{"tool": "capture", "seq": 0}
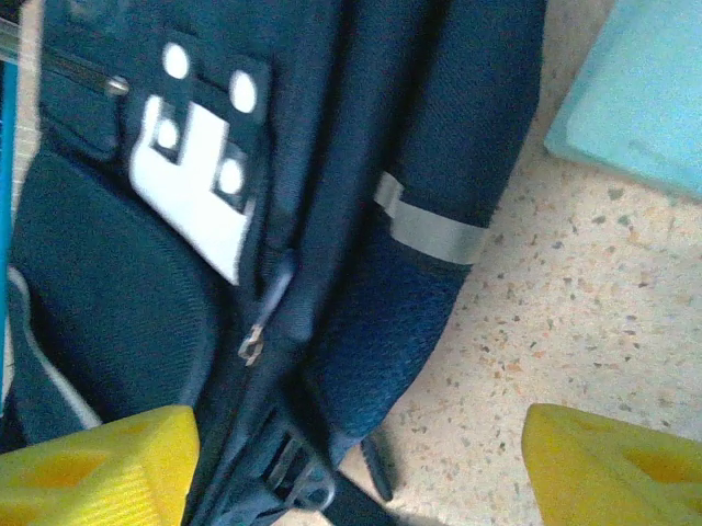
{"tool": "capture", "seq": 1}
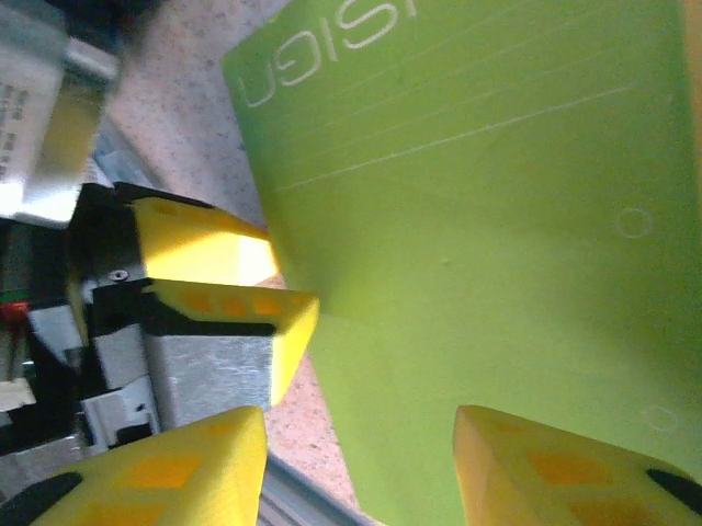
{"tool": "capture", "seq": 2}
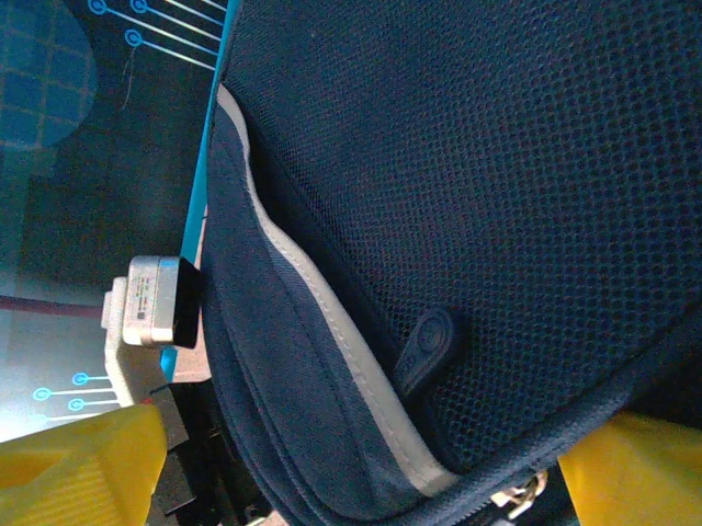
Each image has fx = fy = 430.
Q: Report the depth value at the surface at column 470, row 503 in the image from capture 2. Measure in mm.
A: 73
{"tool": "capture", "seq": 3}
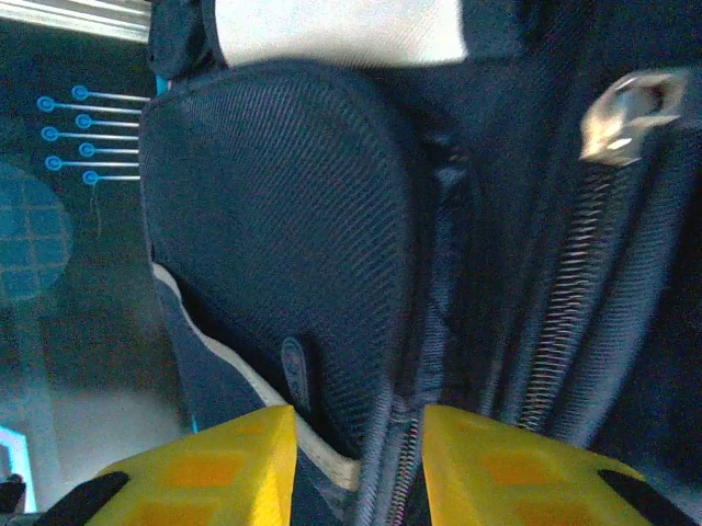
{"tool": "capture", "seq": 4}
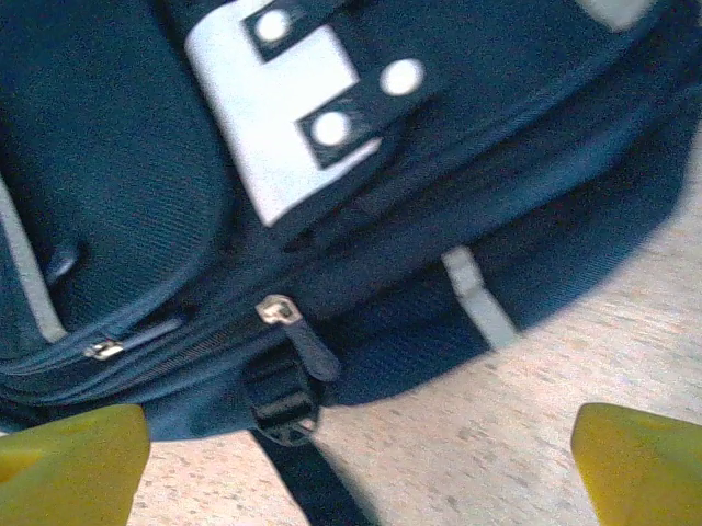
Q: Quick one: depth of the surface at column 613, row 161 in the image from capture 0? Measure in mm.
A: 125
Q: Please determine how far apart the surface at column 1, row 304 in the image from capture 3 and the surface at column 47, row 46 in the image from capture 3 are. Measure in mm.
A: 325
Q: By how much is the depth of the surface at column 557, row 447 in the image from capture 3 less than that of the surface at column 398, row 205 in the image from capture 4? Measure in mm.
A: 104
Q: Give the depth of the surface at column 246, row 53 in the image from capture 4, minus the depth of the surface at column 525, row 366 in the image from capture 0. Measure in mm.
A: 35
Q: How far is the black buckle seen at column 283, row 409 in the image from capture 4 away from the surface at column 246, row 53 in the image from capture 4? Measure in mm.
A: 152
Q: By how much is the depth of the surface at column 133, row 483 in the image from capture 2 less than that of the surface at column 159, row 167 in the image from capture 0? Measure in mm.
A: 126
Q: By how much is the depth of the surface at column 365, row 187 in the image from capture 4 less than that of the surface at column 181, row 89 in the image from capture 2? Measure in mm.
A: 362
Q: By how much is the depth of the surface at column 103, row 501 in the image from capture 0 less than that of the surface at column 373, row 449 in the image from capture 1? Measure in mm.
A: 134
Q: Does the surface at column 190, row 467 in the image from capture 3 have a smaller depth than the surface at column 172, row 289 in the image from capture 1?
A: Yes
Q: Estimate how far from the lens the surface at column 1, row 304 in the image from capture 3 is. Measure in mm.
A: 523
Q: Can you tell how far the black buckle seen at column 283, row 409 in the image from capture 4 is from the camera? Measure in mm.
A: 183
